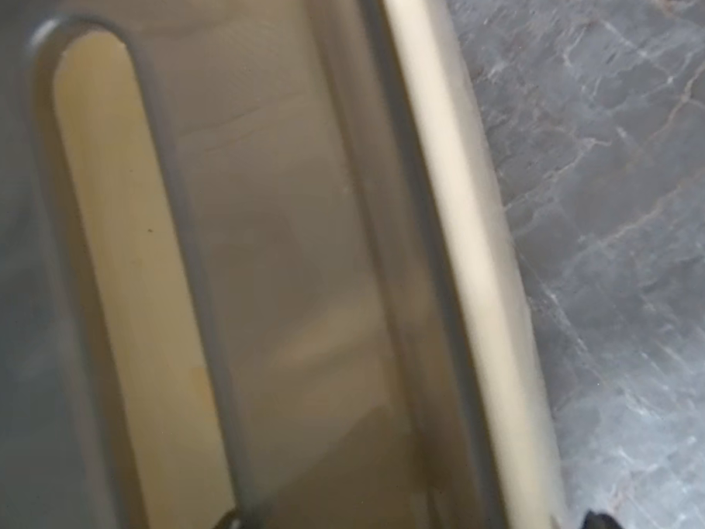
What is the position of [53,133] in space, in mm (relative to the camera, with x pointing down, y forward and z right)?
(-21, 98, -51)

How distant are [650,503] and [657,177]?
80 mm

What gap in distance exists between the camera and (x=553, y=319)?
13.4 cm

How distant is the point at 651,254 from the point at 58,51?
13.4cm

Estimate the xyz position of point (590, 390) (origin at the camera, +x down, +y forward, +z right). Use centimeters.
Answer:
(3.1, 13.2, 6.4)

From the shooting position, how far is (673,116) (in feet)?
0.402

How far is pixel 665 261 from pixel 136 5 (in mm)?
128

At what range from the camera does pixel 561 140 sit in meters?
0.132

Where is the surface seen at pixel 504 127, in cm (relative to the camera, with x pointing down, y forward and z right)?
(-3.5, 13.6, 4.2)

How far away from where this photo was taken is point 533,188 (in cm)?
13.5

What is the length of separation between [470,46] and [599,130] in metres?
0.041

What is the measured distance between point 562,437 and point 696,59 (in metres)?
0.098

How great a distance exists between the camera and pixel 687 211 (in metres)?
0.123

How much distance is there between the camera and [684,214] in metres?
0.123

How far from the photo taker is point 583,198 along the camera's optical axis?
13.1 cm

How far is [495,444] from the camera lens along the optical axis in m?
0.079

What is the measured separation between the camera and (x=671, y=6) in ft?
0.398
